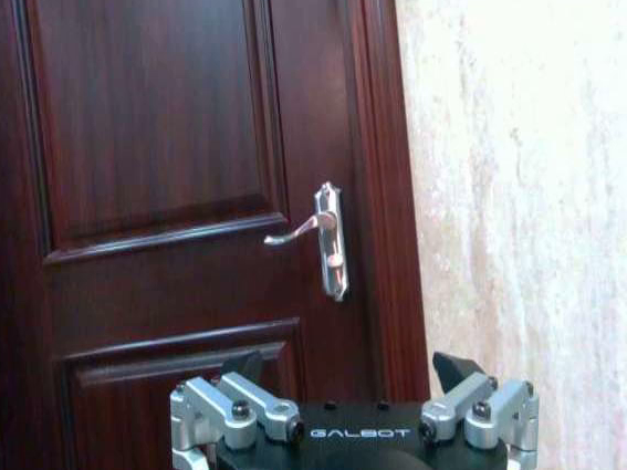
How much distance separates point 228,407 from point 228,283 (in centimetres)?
49.6

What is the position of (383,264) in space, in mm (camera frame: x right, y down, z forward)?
(94, 30, 480)

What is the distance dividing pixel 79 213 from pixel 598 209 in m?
0.813

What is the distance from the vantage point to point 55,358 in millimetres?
652

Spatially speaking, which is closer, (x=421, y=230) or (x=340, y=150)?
(x=421, y=230)

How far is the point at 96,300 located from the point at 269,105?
1.302 feet

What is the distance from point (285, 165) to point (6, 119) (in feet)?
1.629

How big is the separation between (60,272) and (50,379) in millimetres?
146

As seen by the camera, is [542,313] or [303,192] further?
[303,192]

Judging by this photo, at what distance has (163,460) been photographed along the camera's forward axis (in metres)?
0.638

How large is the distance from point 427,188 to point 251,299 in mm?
319

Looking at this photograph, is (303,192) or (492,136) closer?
(492,136)

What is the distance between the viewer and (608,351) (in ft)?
1.514

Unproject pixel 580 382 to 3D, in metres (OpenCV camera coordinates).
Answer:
(0.362, 0.150, 0.466)

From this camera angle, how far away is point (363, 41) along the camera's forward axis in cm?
48.2

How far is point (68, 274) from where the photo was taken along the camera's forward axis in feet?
2.123

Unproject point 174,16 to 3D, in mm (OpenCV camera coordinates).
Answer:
(-235, -277, 618)

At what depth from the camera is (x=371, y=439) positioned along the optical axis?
12.4 cm

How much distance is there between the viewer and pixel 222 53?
0.612m

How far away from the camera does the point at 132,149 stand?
0.631m

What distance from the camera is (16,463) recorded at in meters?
0.661
